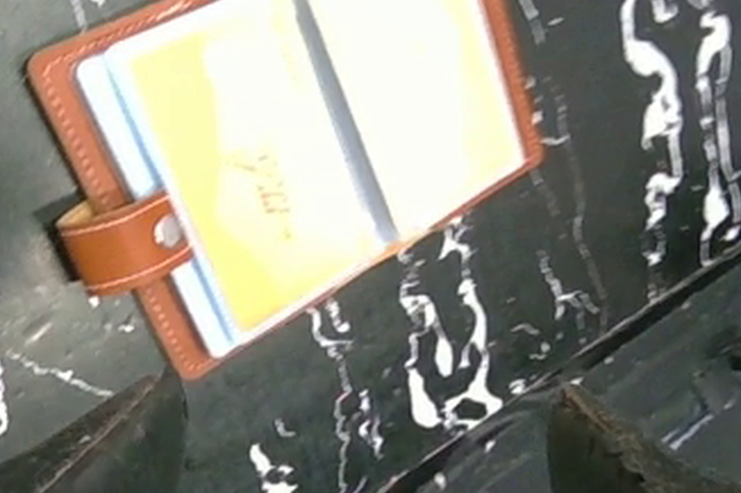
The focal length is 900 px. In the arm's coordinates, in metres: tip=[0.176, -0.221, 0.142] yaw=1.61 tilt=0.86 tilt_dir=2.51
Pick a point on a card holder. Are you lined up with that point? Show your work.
Card holder: pixel (351, 60)
Going straight down, the gripper lands at: (124, 276)
Error right in the picture ≈ 0.077 m
Error up in the picture ≈ 0.057 m
Picture right, in the arm's axes = (cos(yaw), sin(yaw)) = (cos(1.61), sin(1.61)) = (-0.039, 0.999)
Picture up, in the arm's axes = (-sin(yaw), cos(yaw)) = (-0.999, -0.039)
Move = error right · picture right + error up · picture up = 0.077 · (-0.039, 0.999) + 0.057 · (-0.999, -0.039) = (-0.060, 0.075) m
New position = tip + move = (0.176, -0.221) + (-0.060, 0.075) = (0.116, -0.146) m
Length of the move = √((-0.060)² + 0.075²) = 0.096 m
Lined up (within 0.02 m)? 0.096 ≥ 0.02, so no
